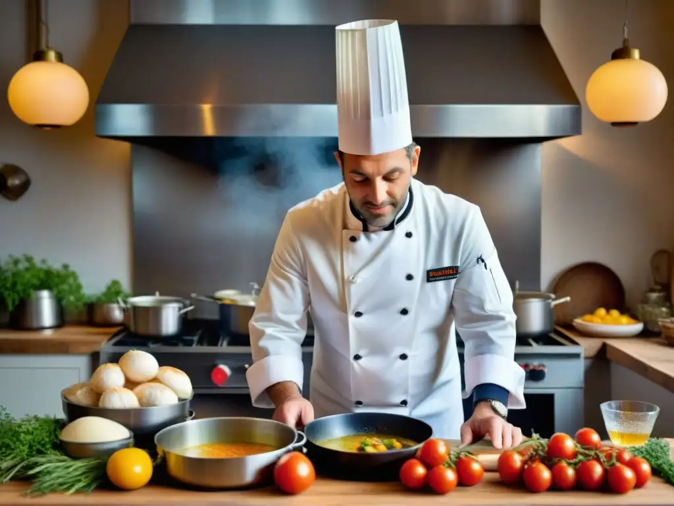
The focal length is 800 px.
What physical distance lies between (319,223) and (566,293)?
6.05 ft

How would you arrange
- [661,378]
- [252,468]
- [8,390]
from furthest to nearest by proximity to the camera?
[8,390]
[661,378]
[252,468]

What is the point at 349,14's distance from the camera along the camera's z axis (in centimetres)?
368

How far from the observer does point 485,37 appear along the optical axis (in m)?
3.53

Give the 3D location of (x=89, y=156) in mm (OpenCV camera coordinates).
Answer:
(-1174, -458, 3801)

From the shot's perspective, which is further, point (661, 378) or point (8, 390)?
point (8, 390)

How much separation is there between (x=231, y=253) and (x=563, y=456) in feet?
7.97

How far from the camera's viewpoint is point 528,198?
378 cm

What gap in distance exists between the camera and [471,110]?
316 cm

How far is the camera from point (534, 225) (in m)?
3.79

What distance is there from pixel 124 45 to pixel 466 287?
2041 mm

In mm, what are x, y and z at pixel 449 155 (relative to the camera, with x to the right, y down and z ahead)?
(531, -457, 3766)

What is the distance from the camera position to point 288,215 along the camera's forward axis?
240 cm

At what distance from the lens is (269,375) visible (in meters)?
2.16

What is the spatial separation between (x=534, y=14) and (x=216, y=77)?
1491 millimetres

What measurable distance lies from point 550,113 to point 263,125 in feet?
3.74

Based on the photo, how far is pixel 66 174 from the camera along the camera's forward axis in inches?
150

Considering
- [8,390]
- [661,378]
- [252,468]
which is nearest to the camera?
[252,468]

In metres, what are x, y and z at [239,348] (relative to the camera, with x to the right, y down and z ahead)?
(-0.39, 0.38, 3.22)

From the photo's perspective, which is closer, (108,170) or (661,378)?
(661,378)

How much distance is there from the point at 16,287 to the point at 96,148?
2.43 ft

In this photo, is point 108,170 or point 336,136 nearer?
point 336,136

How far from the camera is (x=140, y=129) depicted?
3.19 m
